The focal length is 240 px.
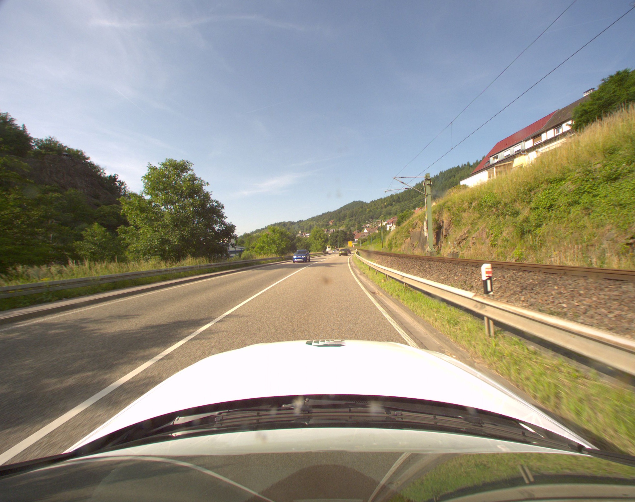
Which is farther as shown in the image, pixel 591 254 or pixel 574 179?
pixel 574 179

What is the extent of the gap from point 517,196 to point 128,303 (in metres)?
18.0

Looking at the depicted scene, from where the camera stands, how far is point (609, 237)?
336 inches

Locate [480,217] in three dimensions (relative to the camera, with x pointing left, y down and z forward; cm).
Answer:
(-1090, -217, 1633)

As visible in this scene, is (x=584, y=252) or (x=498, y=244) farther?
(x=498, y=244)

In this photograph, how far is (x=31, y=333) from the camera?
167 inches

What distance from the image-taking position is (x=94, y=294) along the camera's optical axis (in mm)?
7509

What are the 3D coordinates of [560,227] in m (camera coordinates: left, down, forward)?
(-10.39, -0.97, 10.34)

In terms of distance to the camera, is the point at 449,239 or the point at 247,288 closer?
the point at 247,288

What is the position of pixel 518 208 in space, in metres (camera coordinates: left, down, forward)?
(-10.51, -2.17, 12.70)

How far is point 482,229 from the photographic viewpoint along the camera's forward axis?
49.9 ft

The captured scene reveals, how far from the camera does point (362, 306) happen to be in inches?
244

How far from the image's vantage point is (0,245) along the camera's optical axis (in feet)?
51.5

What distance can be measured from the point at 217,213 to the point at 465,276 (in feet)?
56.1

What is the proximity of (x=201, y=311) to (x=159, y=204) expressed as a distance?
49.4 ft

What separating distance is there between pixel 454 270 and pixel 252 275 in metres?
9.98

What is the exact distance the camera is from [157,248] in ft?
57.0

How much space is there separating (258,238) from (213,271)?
20.2 meters

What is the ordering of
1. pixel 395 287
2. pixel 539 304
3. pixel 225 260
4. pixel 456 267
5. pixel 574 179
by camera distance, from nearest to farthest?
pixel 539 304, pixel 395 287, pixel 456 267, pixel 574 179, pixel 225 260

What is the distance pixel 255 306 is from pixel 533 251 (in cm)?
1282

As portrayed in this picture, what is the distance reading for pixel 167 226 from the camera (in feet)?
53.4

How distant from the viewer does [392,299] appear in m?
6.91

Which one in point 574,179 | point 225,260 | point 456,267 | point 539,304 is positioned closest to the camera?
point 539,304
